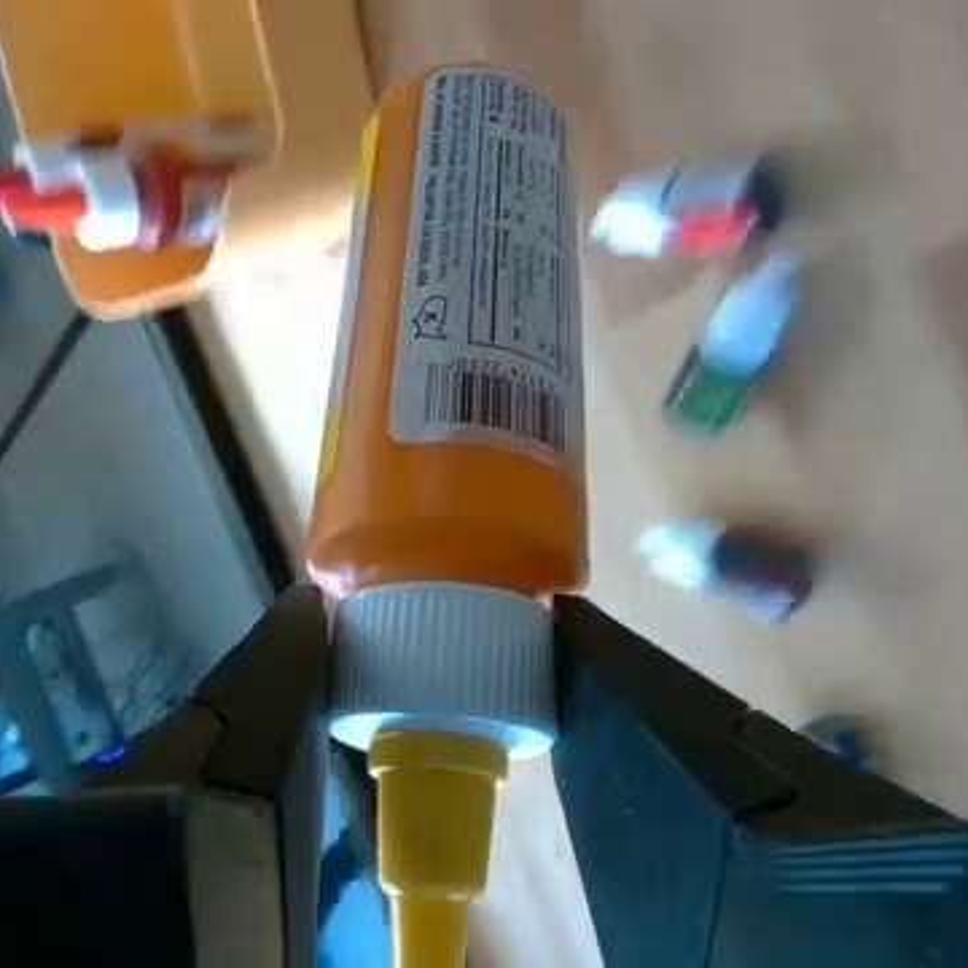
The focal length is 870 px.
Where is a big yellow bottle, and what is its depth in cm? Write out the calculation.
Position in the image: (450, 482)
Endpoints: (313, 517), (584, 517)
Apparent size = 584 − 313 = 271 px
Actual size ≈ 3.2 cm
Distance from the camera = focal length × actual size ÷ apparent size = 870 × 3.2 ÷ 271 = 10.3 cm
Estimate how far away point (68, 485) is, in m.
3.307
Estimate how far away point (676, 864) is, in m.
0.069
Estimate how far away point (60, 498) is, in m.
3.408
